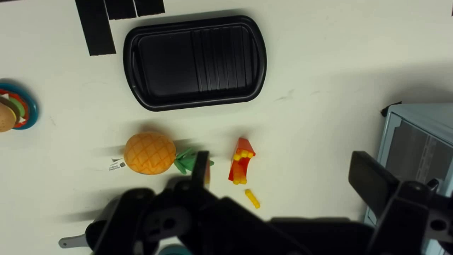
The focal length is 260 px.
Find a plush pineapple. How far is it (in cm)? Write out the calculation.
Pixel: (150, 149)
Endpoints: (159, 134), (159, 173)
Span in the image = 173 − 134 = 39 px
Physical span ≈ 7.6 cm
Distance from the camera = focal length × physical span / span in the image = 260 × 7.6 / 39 = 50.7 cm
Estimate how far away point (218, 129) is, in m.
0.54
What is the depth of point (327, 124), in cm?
54.3
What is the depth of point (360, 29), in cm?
47.5
